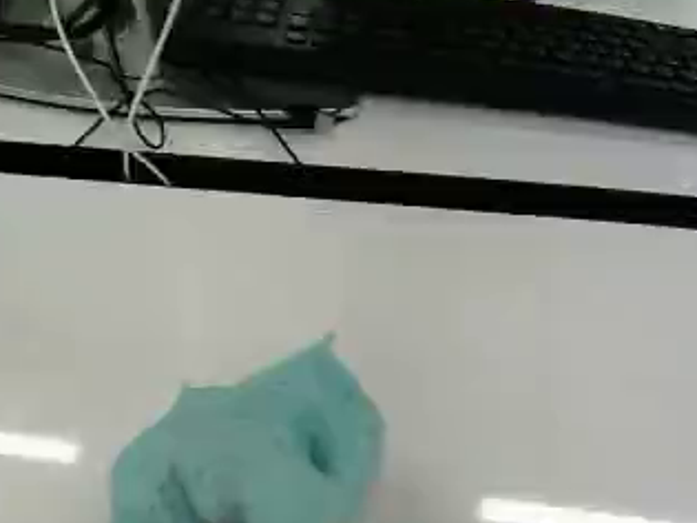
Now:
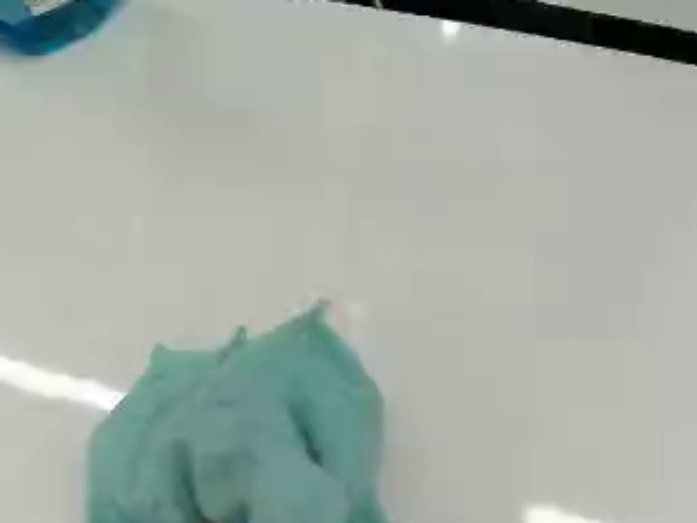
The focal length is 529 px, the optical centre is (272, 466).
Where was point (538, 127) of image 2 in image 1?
[298, 303]
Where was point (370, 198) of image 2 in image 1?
[141, 403]
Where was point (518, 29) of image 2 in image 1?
[288, 189]
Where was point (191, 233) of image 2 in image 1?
out of view
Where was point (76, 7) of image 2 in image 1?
out of view
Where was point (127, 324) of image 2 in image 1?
out of view
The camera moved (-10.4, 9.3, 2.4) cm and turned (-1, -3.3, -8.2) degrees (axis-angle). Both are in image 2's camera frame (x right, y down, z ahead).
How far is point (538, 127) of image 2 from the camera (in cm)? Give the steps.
Same point in image 1: (298, 303)
Lens distortion: small
Corrected for the turn = (298, 303) rotated by (1, 3.3, 8.2) degrees = (353, 300)
Disparity in x = 353 - 538 = -185 px
Pixels from centre = 353 - 272 = 81 px
Depth = (focal length × move right - pixels from centre × move ahead) / disparity = (529 × (-10.4) - 81 × 2.4) / (-185) = (-5501.6 - 194.4) / (-185) = -5696 / (-185) = 30.8 cm
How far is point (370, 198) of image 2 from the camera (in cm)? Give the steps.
Same point in image 1: (141, 403)
Lens distortion: small
Corrected for the turn = (141, 403) rotated by (1, 3.3, 8.2) degrees = (183, 379)
Disparity in x = 183 - 370 = -187 px
Pixels from centre = 183 - 272 = -89 px
Depth = (focal length × move right - pixels from centre × move ahead) / disparity = (529 × (-10.4) - (-89) × 2.4) / (-187) = (-5501.6 - (-213.6)) / (-187) = -5288 / (-187) = 28.3 cm
